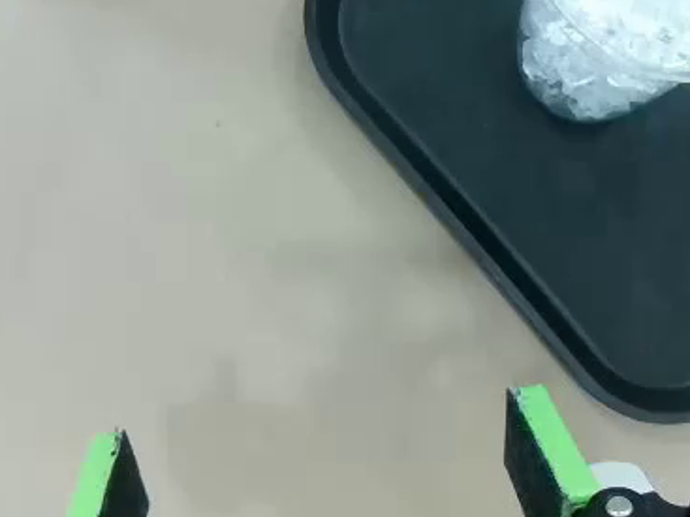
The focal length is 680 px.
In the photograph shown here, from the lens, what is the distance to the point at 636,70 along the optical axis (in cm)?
18.3

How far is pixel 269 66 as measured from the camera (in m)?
0.291

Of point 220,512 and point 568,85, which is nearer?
point 568,85

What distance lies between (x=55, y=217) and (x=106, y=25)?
0.312 feet

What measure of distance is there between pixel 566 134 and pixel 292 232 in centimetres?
12.6

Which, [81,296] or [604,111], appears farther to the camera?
[81,296]

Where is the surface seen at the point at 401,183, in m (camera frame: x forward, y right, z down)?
(0.284, 0.024, -0.032)

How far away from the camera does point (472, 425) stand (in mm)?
275

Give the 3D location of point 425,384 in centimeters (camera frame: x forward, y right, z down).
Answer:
(27.7, 3.4, 5.2)

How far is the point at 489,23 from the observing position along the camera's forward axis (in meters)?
0.285

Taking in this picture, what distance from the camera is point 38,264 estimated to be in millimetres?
292

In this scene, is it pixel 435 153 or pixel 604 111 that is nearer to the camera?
pixel 604 111

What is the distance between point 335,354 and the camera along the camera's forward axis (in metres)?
0.281

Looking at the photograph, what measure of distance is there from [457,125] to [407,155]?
0.026 meters

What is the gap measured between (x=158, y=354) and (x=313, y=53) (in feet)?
0.479

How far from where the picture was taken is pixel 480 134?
282 millimetres

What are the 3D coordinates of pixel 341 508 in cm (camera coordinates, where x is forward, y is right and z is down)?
(27.6, -0.1, 10.6)

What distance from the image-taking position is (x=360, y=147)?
28.7 cm

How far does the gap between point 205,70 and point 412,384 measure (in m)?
0.165

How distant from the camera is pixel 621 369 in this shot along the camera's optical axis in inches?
10.70

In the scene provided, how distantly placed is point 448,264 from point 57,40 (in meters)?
0.214
